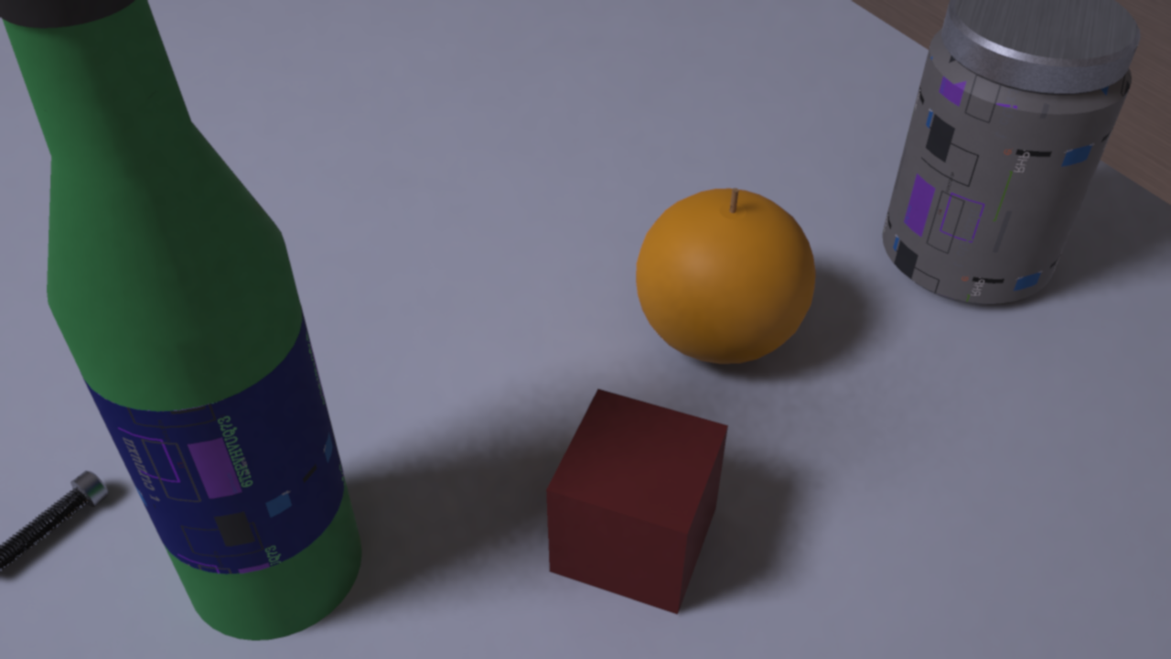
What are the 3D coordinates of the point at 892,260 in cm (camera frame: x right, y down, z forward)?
(14.0, -3.1, 48.0)

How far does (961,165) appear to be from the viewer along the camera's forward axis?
42.2 centimetres

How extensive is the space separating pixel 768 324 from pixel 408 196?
209 millimetres

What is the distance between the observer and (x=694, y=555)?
36.1 centimetres

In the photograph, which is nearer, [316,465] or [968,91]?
[316,465]

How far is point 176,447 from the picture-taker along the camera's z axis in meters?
0.280

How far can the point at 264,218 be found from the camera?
0.901 ft

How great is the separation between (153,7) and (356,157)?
223 millimetres

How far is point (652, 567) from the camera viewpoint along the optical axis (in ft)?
1.129

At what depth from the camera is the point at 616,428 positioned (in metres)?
0.355

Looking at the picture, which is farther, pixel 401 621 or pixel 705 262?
pixel 705 262

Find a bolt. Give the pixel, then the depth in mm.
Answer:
(54,516), 376 mm

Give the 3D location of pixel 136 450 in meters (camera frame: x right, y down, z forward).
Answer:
(-0.121, 0.033, 0.285)

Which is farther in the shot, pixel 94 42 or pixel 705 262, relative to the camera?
pixel 705 262

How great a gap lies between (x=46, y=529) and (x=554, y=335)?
0.679ft

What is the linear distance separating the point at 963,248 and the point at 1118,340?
80 mm

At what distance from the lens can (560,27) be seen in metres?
0.647

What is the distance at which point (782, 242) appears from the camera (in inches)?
15.89
